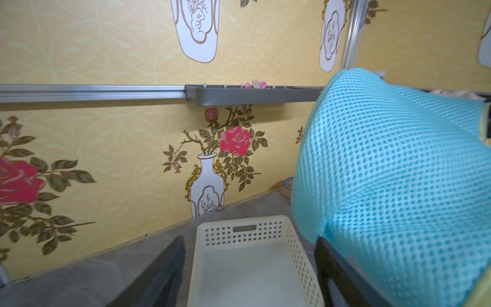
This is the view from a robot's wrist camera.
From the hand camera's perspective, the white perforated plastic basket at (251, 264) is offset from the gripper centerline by 36.7 centimeters down.
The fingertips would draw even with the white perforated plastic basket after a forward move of 20.9 centimeters.
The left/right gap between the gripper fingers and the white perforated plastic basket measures 1.3 centimeters to the right.
